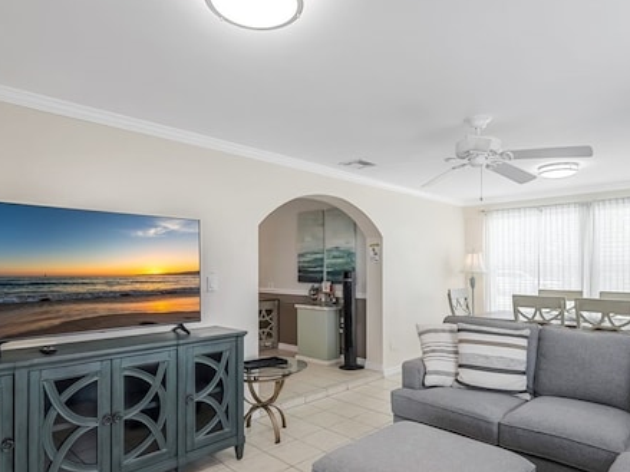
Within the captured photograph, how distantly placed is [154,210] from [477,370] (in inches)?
103

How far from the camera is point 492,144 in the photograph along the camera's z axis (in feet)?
9.36

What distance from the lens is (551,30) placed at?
1.93 m

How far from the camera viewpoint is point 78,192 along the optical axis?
2834 millimetres

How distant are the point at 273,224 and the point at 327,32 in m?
5.00

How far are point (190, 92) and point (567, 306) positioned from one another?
4.35 meters

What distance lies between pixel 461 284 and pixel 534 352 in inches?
150

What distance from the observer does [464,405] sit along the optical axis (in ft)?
8.42

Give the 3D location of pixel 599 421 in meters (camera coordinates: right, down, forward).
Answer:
(1.59, 1.03, 2.18)

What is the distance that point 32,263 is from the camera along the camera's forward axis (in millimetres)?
2422

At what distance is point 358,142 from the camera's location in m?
3.64

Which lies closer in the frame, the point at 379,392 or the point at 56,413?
the point at 56,413

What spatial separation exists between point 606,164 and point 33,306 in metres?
5.14

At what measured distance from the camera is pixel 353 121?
3.14 m

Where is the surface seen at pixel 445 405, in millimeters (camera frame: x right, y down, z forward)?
(862, 1115, 2629)

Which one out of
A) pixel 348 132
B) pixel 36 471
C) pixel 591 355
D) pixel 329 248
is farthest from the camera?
pixel 329 248

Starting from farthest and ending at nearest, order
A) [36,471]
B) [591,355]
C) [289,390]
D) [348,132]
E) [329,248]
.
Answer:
[329,248] → [289,390] → [348,132] → [591,355] → [36,471]

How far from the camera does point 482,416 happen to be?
243cm

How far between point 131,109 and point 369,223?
9.60 feet

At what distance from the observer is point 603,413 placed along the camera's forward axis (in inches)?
89.8

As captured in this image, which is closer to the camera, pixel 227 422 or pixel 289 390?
pixel 227 422

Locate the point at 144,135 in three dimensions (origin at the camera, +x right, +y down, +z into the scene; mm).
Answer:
(-1242, -727, 3182)

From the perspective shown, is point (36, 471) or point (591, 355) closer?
point (36, 471)
